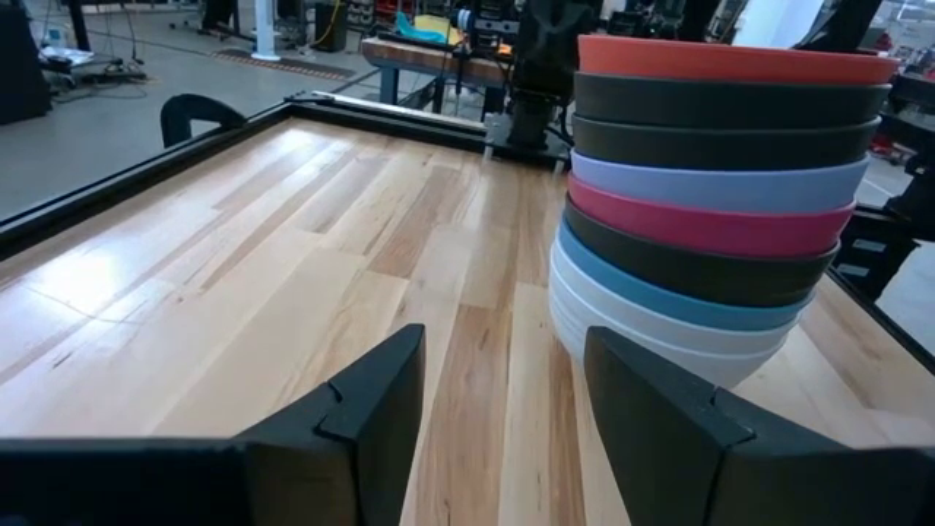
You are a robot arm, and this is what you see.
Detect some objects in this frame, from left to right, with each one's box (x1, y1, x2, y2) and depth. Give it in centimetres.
1. wooden workbench: [0, 120, 935, 526]; 32.9 cm
2. black chair: [161, 94, 247, 148]; 56.7 cm
3. wooden workbench: [361, 37, 507, 105]; 163.6 cm
4. white bowl: [549, 272, 785, 387]; 27.6 cm
5. white bowl: [551, 243, 799, 355]; 22.9 cm
6. blue bowl: [557, 219, 814, 330]; 23.8 cm
7. black bowl: [564, 197, 840, 307]; 22.2 cm
8. red bowl: [568, 174, 856, 257]; 21.3 cm
9. blue bowl: [571, 150, 869, 213]; 20.2 cm
10. black bowl: [573, 114, 879, 171]; 19.8 cm

